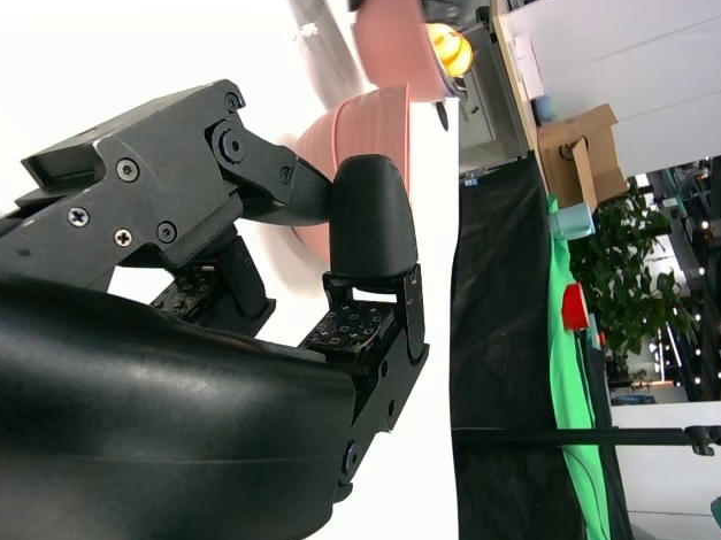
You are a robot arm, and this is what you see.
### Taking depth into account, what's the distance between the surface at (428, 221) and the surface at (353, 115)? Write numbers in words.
thirty centimetres

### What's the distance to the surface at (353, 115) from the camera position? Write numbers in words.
twenty-eight centimetres

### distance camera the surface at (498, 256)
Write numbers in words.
ninety-five centimetres

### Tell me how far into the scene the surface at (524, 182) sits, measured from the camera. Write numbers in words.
one hundred five centimetres

